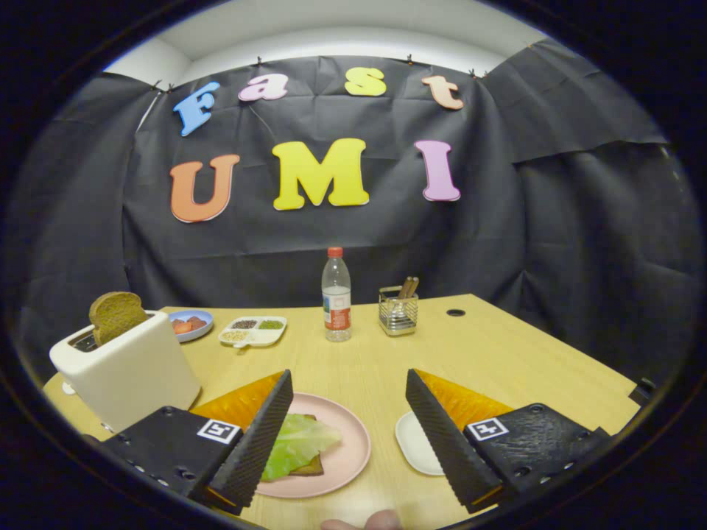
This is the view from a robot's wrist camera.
Q: Are the camera and the small white tray at pixel (414, 442) separated by more than 0.1 meters?
A) No
B) Yes
A: B
Q: is the wooden table at pixel (526, 368) closer than 0.1 meters to the camera
A) Yes
B) No
A: B
Q: Please tell me the depth of the spot at (406, 352) as seen from the camera.
A) 0.456 meters
B) 0.760 meters
A: A
Q: Is the spot at (373, 311) nearer to the camera than the pink plate at pixel (349, 434), or the other way round?
A) the spot at (373, 311)
B) the pink plate at pixel (349, 434)
A: B
